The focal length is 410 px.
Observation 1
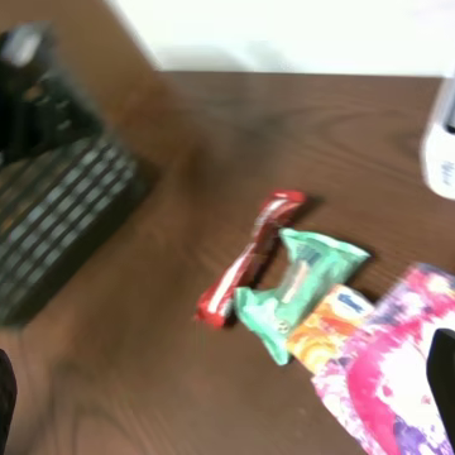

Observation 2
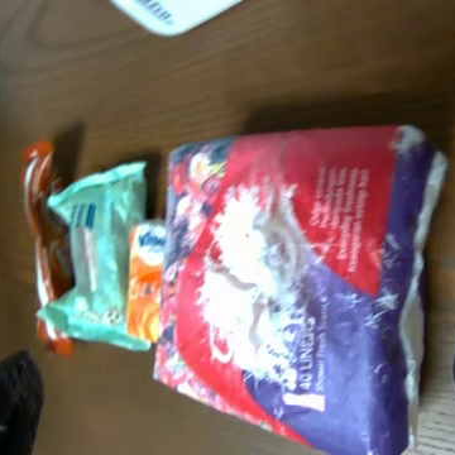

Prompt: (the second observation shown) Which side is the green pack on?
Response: Left

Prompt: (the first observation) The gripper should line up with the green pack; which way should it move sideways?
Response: Right

